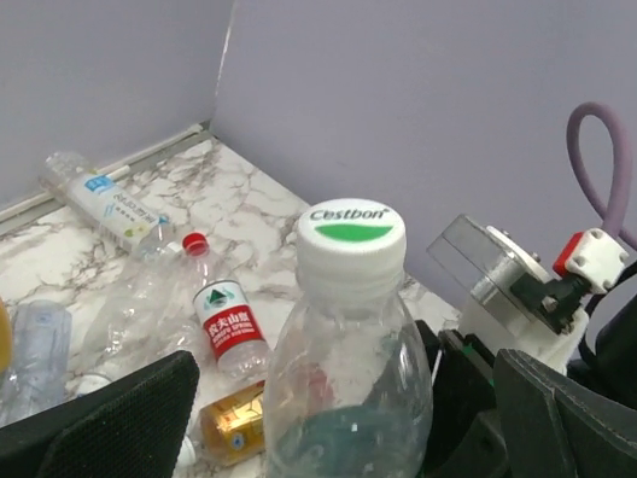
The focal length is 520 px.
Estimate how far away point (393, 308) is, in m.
0.188
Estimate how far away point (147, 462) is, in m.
0.116
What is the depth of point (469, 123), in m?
0.751
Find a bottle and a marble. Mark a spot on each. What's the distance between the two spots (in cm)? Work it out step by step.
Bottle: pixel (85, 190), depth ≈ 65.5 cm
Marble: pixel (50, 262), depth ≈ 63.5 cm
Difference in the image plane ≈ 9.8 cm
Depth difference = 65.5 - 63.5 = 2.0 cm
Distance = sqrt(difference in the image plane^2 + depth difference^2) = sqrt(9.8^2 + 2.0^2) = 10.0 cm
